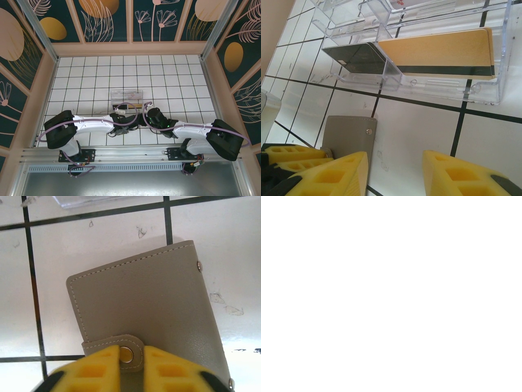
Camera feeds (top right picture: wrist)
Query: I want to know how far pixel (478, 140) is from the camera. Measure in centimetres.
Result: 12.4 cm
Query: With the gold card at (440, 50) as zero, what's the depth of the dark card at (355, 57) (centimetres)?
Result: 6.7 cm
Query: Depth reading at pixel (357, 163) (centimetres)?
Result: 7.5 cm
Query: How far away from the viewer does pixel (509, 33) sit (centimetres)?
Result: 13.1 cm
Query: Depth ordering question: pixel (277, 25) in front of pixel (365, 69) relative to the camera?
Result: No
Query: distance camera pixel (352, 167)
Measure in centimetres.
Result: 7.0 cm
Query: Length of the straight line joining the dark card at (355, 57) and the gold card at (440, 50) (centimetres)?
Result: 10.4 cm
